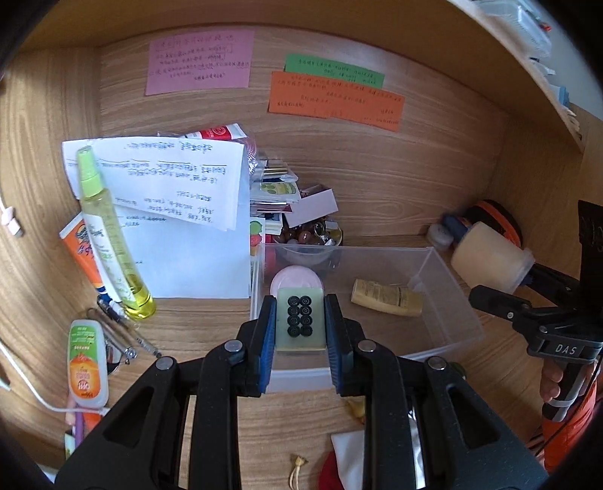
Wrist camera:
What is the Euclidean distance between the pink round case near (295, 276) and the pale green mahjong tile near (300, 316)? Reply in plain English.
The distance is about 5.9 inches.
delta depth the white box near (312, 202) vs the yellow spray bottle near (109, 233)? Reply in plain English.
I'd say 5.4 inches.
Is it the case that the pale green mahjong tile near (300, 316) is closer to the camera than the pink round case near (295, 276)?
yep
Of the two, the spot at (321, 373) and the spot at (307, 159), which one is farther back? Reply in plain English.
I think the spot at (307, 159).
